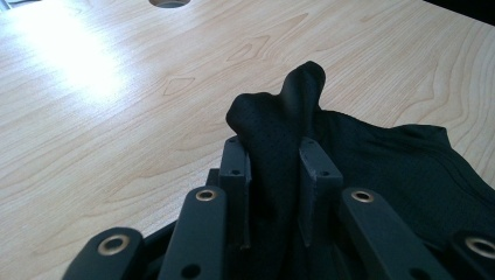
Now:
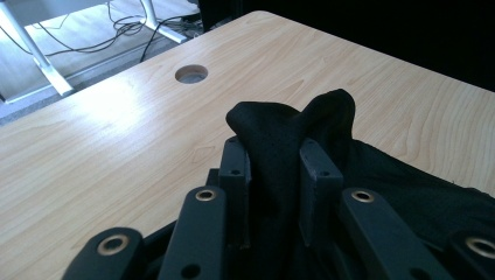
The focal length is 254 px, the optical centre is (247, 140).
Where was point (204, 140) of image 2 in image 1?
[182, 70]
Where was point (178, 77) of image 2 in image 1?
[151, 1]
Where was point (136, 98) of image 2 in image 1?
[95, 20]
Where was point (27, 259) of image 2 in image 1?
out of view
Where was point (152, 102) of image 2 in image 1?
[115, 25]
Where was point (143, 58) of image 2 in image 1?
hidden
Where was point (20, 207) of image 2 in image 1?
out of view
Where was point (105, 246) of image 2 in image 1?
on the gripper
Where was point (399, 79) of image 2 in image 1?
[422, 20]
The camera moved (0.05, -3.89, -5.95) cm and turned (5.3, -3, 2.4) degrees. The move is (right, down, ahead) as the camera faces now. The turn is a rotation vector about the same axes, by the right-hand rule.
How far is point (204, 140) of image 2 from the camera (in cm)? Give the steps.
Match in image 1: (182, 70)
Lens distortion: small
Without the rotation = (182, 70) rotated by (-5.3, 3, -2.4) degrees = (195, 98)
Parallax in y = 98 − 140 = -42 px
Pixels from centre = 98 − 140 = -42 px
Depth = (focal length × move down − pixels from centre × move ahead) ÷ parallax = (254 × (-3.89) − (-42) × (-5.95)) ÷ (-42) = (-988.06 − 249.9) ÷ (-42) = -1237.96 ÷ (-42) = 29.5 cm
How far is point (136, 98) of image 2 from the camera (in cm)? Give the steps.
Match in image 1: (95, 20)
Lens distortion: small
Without the rotation = (95, 20) rotated by (-5.3, 3, -2.4) degrees = (114, 56)
Parallax in y = 56 − 98 = -42 px
Pixels from centre = 56 − 140 = -84 px
Depth = (focal length × move down − pixels from centre × move ahead) ÷ parallax = (254 × (-3.89) − (-84) × (-5.95)) ÷ (-42) = (-988.06 − 499.8) ÷ (-42) = -1487.86 ÷ (-42) = 35.4 cm
